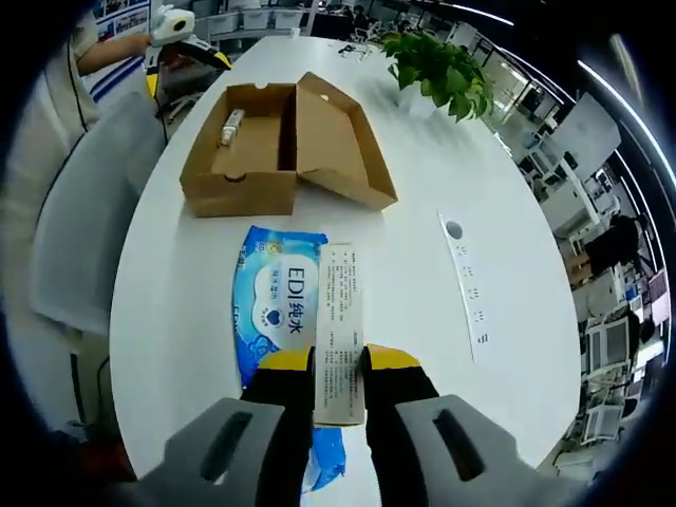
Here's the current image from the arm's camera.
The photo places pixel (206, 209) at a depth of 27 cm.
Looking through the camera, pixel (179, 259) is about 26 cm away.
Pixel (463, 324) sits 30 cm from the camera.
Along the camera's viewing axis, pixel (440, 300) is 32 cm out.
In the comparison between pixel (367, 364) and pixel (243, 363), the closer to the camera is pixel (367, 364).
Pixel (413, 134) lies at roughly 52 cm from the camera.
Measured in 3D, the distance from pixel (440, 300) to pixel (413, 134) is 44 cm.
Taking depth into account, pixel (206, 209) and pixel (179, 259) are 8 cm apart.
